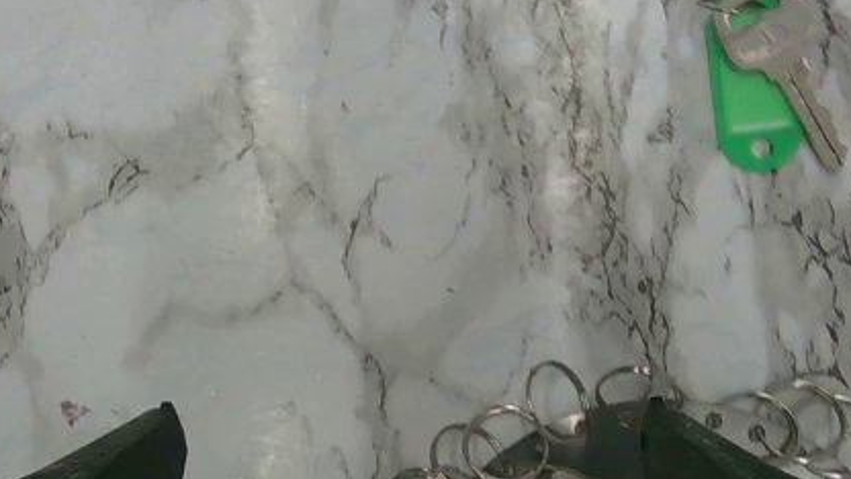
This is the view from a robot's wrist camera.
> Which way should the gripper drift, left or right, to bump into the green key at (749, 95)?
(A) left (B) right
(B) right
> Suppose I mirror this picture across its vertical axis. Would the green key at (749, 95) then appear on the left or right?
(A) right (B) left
(B) left
